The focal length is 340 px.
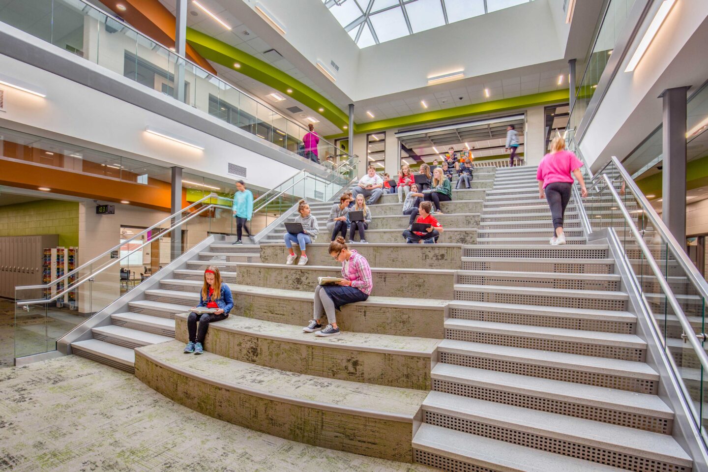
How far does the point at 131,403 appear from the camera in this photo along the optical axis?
338 cm

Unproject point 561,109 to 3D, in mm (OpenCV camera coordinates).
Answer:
(9213, -5628, 15320)

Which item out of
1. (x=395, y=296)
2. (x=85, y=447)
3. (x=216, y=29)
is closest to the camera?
(x=85, y=447)

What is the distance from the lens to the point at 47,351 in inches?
188

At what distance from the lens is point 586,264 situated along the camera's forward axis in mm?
3826

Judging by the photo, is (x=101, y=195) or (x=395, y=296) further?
(x=101, y=195)

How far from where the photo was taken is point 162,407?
3.31 metres

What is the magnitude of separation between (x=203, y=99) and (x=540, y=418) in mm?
9723

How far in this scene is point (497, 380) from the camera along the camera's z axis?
9.02 ft

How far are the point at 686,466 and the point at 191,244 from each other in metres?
7.76

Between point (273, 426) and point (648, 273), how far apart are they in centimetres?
341

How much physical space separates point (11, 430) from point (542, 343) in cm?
461

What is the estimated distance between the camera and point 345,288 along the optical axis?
12.1 ft

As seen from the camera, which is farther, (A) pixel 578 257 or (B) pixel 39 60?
(B) pixel 39 60

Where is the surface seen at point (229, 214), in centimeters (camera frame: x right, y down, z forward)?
(-306, -54, 848)

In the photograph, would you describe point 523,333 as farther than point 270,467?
Yes

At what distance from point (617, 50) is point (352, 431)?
7172mm

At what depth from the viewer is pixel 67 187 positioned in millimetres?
7832

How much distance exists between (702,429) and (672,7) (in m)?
4.53

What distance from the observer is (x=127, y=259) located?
6.21 meters

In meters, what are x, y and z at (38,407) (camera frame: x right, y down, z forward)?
(-3.04, 1.65, 3.31)

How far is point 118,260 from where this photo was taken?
19.5 feet

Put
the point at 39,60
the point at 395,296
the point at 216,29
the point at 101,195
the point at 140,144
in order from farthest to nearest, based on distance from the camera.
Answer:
the point at 216,29 > the point at 101,195 > the point at 140,144 > the point at 39,60 > the point at 395,296
